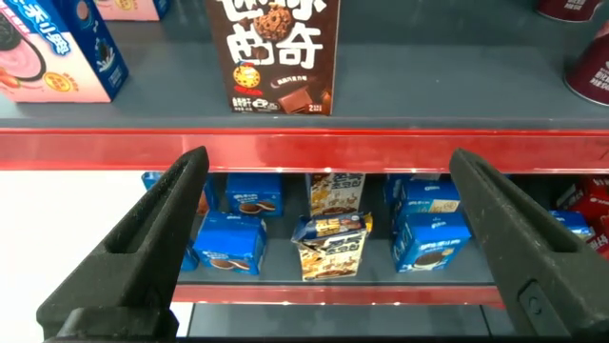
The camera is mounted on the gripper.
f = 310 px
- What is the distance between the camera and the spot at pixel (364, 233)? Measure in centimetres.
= 49.2
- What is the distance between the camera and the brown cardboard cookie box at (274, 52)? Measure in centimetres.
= 22.4
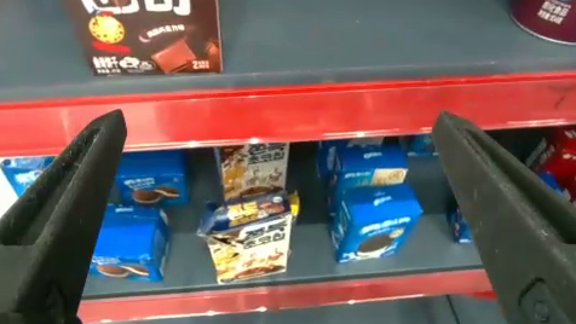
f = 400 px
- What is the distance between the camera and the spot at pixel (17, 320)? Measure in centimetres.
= 6.2
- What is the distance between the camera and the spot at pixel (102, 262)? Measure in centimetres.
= 54.2
